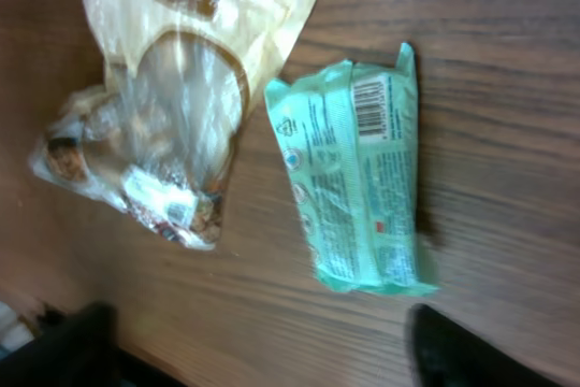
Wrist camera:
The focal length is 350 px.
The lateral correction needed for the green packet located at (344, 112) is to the right.
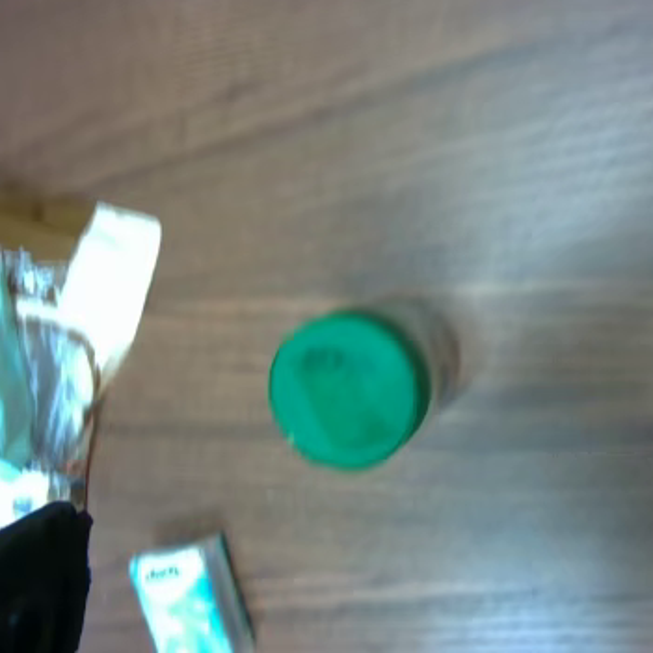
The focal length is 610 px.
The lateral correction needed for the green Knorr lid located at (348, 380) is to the left.
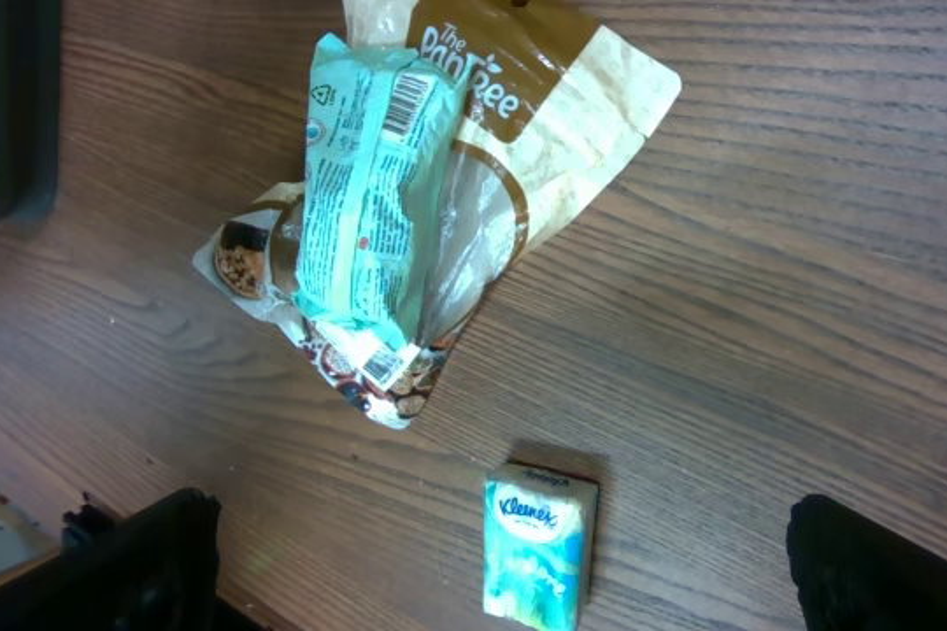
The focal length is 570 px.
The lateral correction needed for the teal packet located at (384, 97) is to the left.
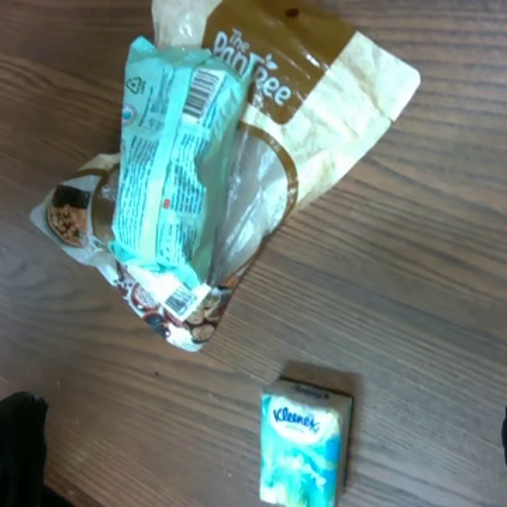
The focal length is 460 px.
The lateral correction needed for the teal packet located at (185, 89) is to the left.
